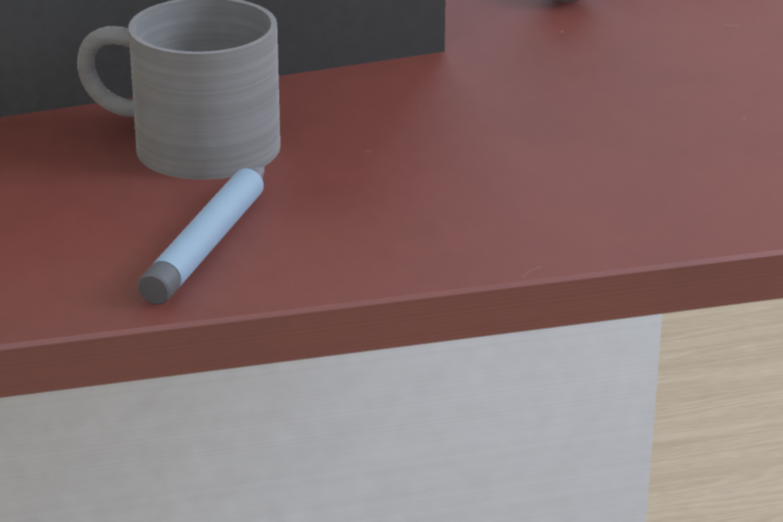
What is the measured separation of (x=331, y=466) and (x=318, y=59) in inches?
39.57

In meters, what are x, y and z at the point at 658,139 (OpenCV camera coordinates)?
(0.154, -0.070, 1.160)

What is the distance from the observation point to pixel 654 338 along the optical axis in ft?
7.24

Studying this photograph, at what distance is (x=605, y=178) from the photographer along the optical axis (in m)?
1.12

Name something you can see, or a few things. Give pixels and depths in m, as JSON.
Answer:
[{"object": "marker", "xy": [201, 236], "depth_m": 1.023}]

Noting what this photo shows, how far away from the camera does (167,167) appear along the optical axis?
3.659 ft

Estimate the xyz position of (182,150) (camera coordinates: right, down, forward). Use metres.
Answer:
(-0.115, -0.061, 1.106)

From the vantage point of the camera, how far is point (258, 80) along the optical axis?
110.1 cm

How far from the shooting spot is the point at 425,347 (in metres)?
2.14

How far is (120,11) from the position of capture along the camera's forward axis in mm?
1180

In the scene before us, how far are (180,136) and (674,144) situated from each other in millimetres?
282

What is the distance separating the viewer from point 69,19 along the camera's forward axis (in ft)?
3.84

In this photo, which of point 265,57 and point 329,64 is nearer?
point 265,57

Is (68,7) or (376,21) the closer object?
(68,7)

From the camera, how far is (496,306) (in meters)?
1.02

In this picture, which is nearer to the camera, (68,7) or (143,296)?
(143,296)

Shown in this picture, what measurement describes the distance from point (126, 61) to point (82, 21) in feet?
0.12

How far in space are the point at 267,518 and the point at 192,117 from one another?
115.8 cm
